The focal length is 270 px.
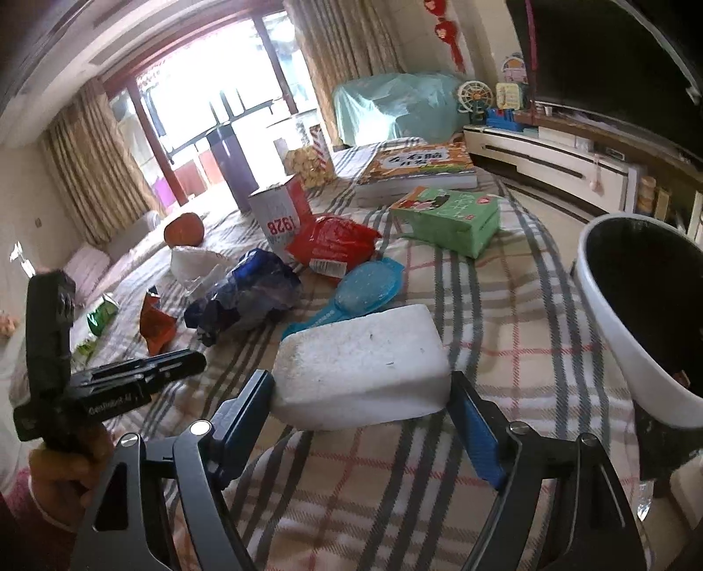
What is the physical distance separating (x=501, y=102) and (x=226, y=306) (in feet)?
6.16

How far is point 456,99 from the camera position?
1.36 m

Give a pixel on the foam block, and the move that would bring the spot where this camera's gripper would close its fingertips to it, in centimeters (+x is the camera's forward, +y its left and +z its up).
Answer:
(363, 367), offset (-2.1, -0.1, 1.0)

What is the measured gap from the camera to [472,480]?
0.312 ft

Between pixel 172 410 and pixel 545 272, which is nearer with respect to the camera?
pixel 545 272

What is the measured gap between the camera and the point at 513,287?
0.16 metres

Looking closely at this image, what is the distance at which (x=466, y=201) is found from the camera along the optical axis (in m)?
0.20

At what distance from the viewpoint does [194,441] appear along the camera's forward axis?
62 mm

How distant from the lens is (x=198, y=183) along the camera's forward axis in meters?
3.05

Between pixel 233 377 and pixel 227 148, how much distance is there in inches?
18.51

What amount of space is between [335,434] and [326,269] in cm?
13.4

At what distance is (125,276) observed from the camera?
1.18 meters

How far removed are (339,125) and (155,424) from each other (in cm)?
249.3

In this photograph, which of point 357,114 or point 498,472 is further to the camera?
point 357,114

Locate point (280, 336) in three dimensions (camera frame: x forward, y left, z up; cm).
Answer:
(20.8, 6.0, -2.7)

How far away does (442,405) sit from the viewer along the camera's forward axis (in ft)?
0.35

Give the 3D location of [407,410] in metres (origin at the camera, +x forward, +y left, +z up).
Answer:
(0.106, -0.021, -0.046)

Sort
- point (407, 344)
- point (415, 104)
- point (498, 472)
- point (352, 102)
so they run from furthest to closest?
1. point (352, 102)
2. point (415, 104)
3. point (407, 344)
4. point (498, 472)
